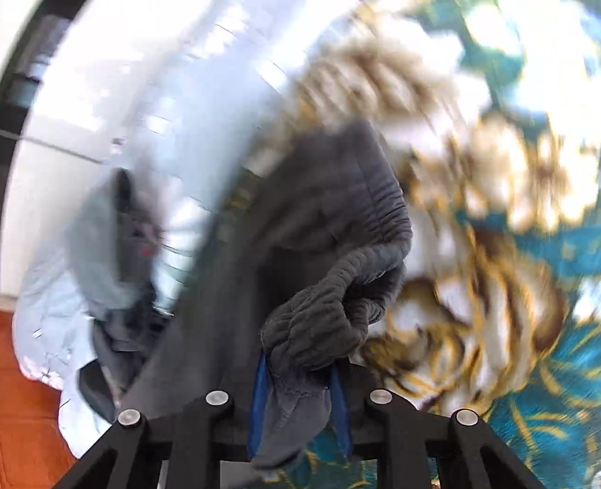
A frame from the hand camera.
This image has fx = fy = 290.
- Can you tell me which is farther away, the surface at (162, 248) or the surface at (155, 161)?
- The surface at (155, 161).
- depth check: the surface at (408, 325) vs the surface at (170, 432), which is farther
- The surface at (408, 325).
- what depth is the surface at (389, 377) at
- 7.9 in.
